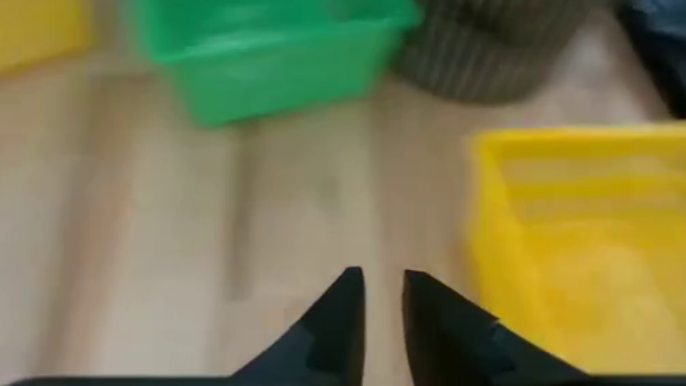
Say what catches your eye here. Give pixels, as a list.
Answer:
- loose green basket [266,27]

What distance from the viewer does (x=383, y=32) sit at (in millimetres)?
196

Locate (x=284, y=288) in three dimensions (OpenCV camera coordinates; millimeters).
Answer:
(-24, 39, 182)

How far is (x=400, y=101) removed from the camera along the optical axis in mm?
245

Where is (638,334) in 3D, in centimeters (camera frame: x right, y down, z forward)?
(12.6, 6.0, 18.4)

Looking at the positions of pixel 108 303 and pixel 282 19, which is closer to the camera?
pixel 108 303

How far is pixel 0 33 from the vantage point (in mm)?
212

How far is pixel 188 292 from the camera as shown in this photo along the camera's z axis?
178mm

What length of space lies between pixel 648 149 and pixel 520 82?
8.3cm

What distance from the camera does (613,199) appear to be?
199 millimetres

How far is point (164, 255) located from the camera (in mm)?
185

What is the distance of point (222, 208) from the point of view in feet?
0.656

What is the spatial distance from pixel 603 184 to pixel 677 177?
33 mm

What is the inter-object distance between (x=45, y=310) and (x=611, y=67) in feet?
1.070

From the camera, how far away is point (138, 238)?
188 millimetres

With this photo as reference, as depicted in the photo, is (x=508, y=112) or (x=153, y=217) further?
(x=508, y=112)

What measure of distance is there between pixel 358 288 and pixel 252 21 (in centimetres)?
22.4

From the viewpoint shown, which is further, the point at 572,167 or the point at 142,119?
the point at 142,119
